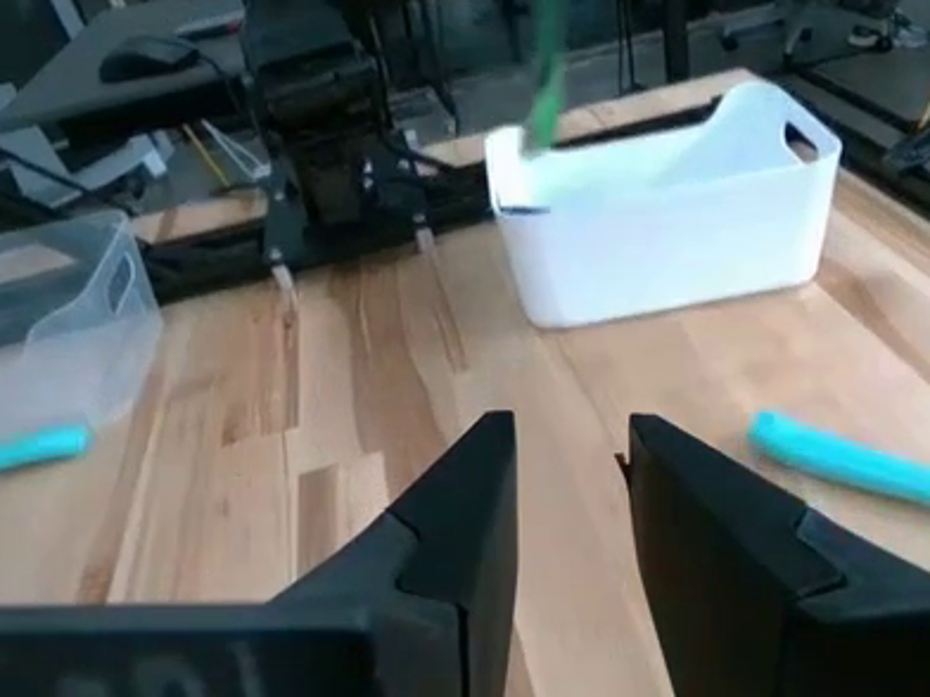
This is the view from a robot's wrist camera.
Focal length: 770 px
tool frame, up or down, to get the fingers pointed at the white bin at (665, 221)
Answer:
down
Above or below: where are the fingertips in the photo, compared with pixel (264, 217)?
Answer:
below
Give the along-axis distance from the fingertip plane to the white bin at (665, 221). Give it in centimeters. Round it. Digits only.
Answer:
31
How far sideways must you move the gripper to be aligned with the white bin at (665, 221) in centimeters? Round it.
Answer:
right by 7
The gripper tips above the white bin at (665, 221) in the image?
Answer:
no
